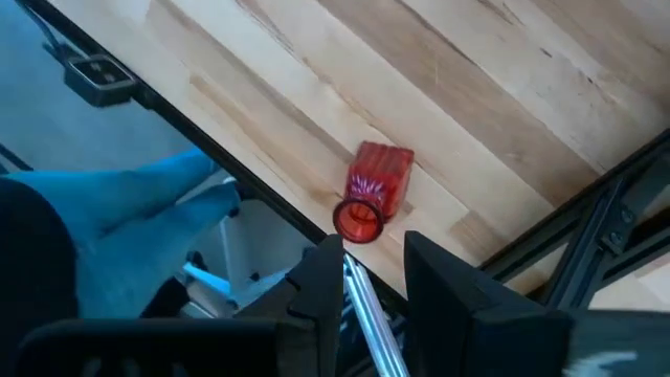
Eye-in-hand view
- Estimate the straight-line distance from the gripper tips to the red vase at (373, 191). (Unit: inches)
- roughly 6.0 in
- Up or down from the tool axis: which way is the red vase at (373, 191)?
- down
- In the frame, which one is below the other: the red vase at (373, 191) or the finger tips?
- the finger tips
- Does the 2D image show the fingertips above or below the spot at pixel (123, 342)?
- above
